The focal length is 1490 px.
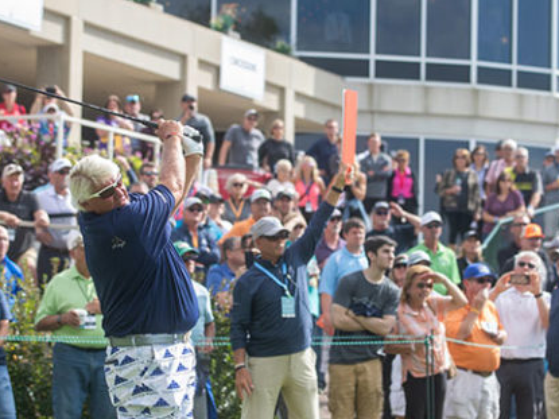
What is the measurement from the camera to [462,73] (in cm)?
3346

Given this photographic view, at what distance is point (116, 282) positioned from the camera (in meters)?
7.43

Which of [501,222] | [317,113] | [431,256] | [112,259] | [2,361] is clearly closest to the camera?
[112,259]

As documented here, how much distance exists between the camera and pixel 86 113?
88.4ft

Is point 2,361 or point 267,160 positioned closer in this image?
point 2,361

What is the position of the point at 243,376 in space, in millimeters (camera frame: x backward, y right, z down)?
(-10559, -257, 1182)

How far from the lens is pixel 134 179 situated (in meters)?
18.1

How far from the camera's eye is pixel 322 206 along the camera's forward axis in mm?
10223

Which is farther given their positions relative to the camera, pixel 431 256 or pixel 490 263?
pixel 490 263

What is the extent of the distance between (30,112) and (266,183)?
7099 millimetres

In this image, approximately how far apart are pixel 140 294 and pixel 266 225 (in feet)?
11.1

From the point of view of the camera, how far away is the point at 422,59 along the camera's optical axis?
3335 centimetres

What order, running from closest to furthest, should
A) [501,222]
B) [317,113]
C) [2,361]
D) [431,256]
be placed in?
[2,361] → [431,256] → [501,222] → [317,113]

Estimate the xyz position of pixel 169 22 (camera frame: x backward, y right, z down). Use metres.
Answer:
(-28.60, -2.12, -3.60)

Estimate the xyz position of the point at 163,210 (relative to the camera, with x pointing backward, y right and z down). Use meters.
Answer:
(-7.40, -0.57, 0.01)

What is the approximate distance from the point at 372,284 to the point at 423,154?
20166 millimetres

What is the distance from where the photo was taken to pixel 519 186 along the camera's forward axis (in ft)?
69.8

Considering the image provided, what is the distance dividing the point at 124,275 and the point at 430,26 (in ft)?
87.0

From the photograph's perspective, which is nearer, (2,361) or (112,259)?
(112,259)

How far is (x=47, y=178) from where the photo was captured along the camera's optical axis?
57.9ft

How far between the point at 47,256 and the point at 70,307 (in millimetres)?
3146

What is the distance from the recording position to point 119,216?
7.31 meters

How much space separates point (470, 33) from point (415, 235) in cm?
1310
